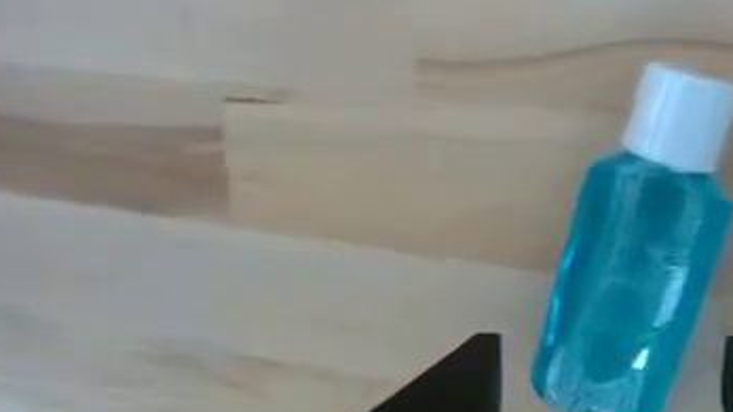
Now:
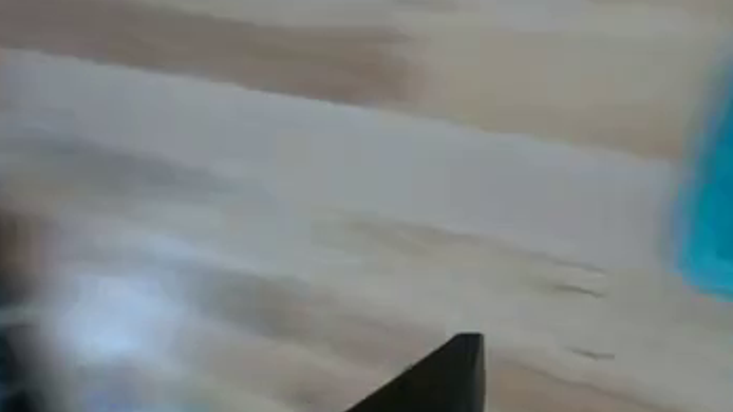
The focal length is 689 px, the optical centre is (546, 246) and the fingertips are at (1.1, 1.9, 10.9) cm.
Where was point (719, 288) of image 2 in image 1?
[584, 410]
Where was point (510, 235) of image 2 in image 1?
[343, 362]
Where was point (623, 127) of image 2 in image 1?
[465, 235]
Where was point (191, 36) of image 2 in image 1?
out of view
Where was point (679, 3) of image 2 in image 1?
[522, 99]
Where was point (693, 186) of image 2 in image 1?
[544, 298]
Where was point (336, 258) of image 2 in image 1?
[138, 399]
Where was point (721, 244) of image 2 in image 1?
[584, 358]
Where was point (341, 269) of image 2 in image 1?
out of view
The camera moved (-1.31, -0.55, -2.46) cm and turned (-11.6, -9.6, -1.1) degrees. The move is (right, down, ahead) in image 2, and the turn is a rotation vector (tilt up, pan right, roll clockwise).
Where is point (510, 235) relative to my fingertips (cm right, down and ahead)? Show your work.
Same point in image 1: (343, 362)
Lens distortion: small
With the camera's turn undone = (343, 362) rotated by (11.6, 9.6, 1.1) degrees = (465, 217)
Disparity in x = 465 − 510 = -45 px
Pixels from centre = 465 − 546 = -81 px
Depth = (focal length × move right − pixels from centre × move ahead) / disparity = (689 × (-1.31) − (-81) × (-2.46)) / (-45) = (-902.59 − 199.26) / (-45) = -1101.85 / (-45) = 24.5 cm
Right of the camera = (x − centre x) × depth / focal length = (510 − 546) × 24.5 / 689 = -1.3 cm
Down from the camera = (y − centre y) × depth / focal length = (235 − 246) × 24.5 / 689 = -0.4 cm
From the fingertips = (right, down, depth) − fingertips = (-1.3, -0.4, 24.5) − (1.1, 1.9, 10.9) = (-2.4, -2.3, 13.6) cm
Between the fingers? no
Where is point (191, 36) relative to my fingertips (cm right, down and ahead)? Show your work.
Same point in image 1: out of view, so can't triangulate
Depth ≈ 28.0 cm
Right of the camera ≈ -14.6 cm
Down from the camera ≈ -8.6 cm
From the fingertips = (right, down, depth) − fingertips = (-14.6, -8.6, 28.0) − (1.1, 1.9, 10.9) = (-15.7, -10.5, 17.1) cm
Between the fingers? no
